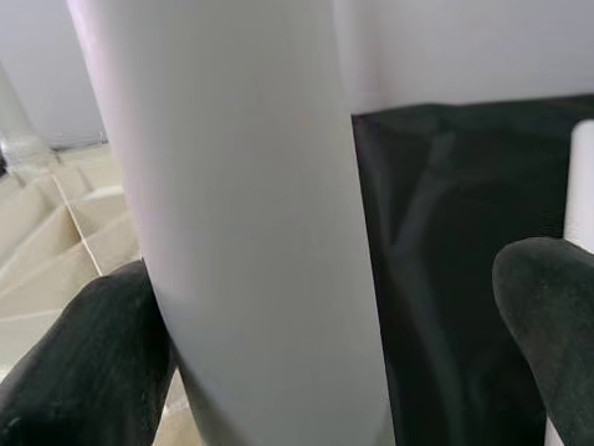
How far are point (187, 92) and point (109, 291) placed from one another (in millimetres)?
31

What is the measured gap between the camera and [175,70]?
0.202 feet

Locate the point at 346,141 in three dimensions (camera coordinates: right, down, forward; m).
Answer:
(0.007, -0.011, 0.070)

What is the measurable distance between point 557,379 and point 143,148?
6.9 centimetres

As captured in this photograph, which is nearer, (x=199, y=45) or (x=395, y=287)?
(x=199, y=45)

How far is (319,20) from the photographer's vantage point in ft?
0.21

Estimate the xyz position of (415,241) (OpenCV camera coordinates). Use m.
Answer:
(0.081, 0.012, 0.342)

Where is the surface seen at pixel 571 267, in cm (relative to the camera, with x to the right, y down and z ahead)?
(4.3, 0.7, 7.8)

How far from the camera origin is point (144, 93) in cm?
6.3

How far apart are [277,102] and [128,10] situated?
0.83 inches

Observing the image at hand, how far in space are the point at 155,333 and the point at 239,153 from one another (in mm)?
30

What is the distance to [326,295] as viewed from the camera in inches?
2.80

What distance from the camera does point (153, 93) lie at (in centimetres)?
6.3

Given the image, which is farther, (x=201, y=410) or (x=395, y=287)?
(x=395, y=287)

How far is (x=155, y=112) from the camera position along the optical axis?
0.06 m

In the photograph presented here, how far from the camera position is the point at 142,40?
0.06 metres

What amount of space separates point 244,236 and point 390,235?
301 mm

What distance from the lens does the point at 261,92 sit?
62 millimetres

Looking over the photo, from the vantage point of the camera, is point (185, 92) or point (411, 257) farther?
point (411, 257)

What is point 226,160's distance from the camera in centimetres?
6.4

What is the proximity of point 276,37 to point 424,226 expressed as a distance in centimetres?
31.5
